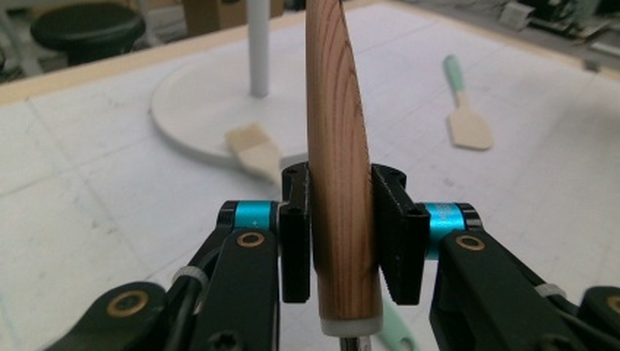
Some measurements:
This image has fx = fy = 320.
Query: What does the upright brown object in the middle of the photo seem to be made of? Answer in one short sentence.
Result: It seems to be made of wood.
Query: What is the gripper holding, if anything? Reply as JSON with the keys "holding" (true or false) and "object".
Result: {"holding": true, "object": "wooden handle"}
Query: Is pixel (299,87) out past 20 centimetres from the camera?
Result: Yes
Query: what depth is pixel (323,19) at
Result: 9.8 centimetres
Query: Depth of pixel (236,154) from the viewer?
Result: 24.5 centimetres
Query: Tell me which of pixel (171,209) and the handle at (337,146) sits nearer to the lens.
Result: The handle at (337,146)
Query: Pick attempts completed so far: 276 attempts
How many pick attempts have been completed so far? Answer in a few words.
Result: 276 attempts
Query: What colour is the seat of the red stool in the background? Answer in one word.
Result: Black
